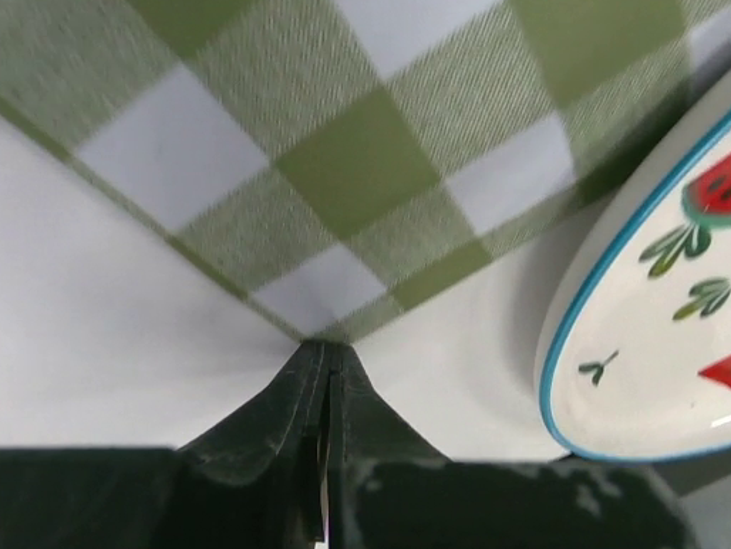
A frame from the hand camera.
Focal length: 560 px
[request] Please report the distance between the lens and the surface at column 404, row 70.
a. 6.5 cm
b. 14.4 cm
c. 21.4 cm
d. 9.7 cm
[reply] d. 9.7 cm
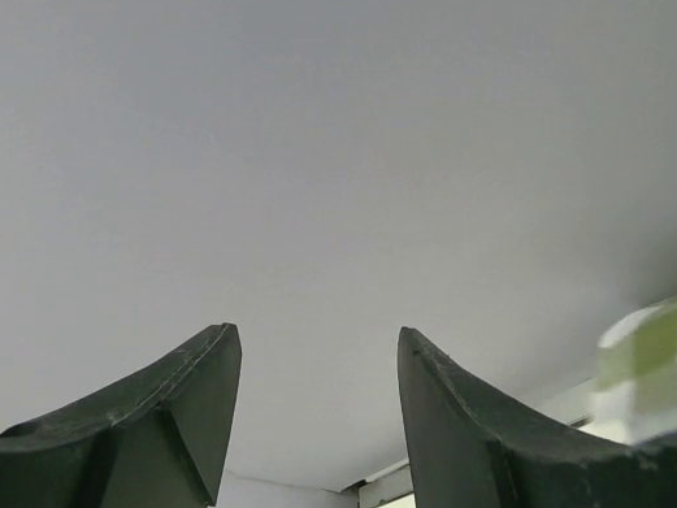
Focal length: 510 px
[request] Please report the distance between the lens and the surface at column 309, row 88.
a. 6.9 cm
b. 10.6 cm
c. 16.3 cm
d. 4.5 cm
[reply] c. 16.3 cm
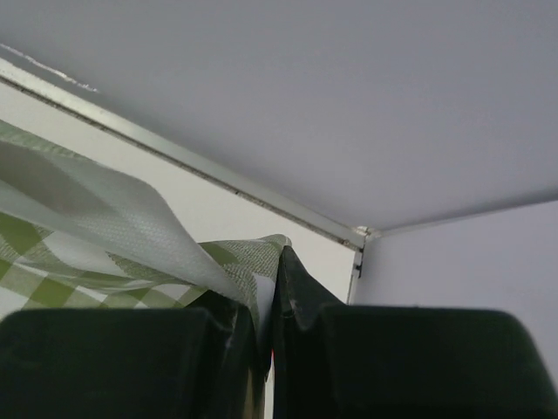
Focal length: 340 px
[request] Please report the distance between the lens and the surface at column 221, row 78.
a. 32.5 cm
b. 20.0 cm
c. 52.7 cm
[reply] a. 32.5 cm
